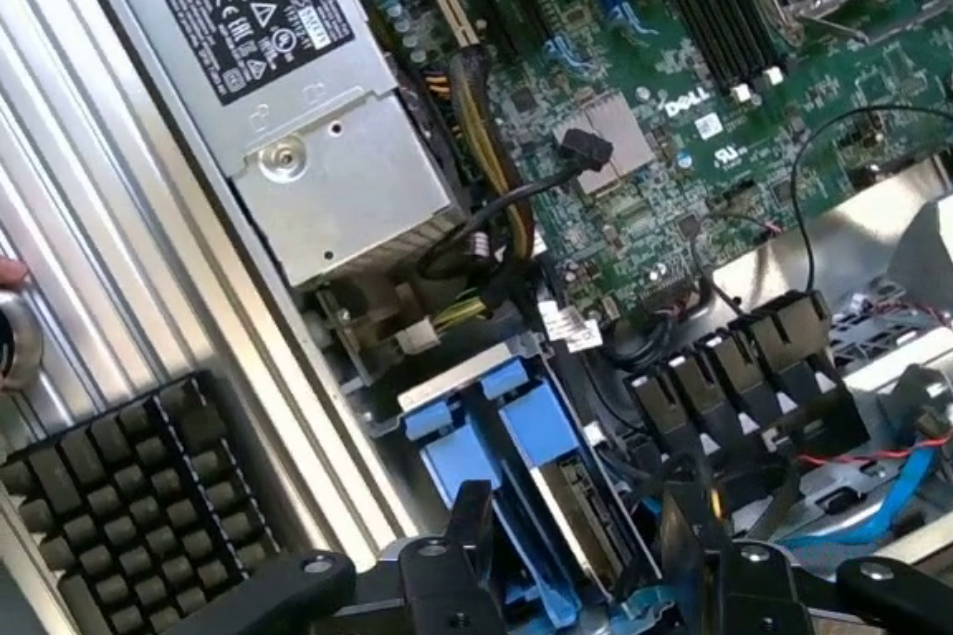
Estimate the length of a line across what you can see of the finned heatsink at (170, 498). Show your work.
Physical span ~ 11.8 cm
Edges: (49, 564), (237, 463)
Span in pixels = sqrt((237 - 49)**2 + (564 - 463)**2) = 213 px
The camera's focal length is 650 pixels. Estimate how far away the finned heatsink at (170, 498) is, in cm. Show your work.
Depth = focal length * physical span / span in pixels = 650 * 11.8 / 213 = 36.0 cm
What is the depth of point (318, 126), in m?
0.22
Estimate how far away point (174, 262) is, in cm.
38.9
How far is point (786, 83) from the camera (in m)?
0.38
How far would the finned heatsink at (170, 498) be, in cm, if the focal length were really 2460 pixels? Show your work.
Depth = focal length * physical span / span in pixels = 2460 * 11.8 / 213 = 136.3 cm
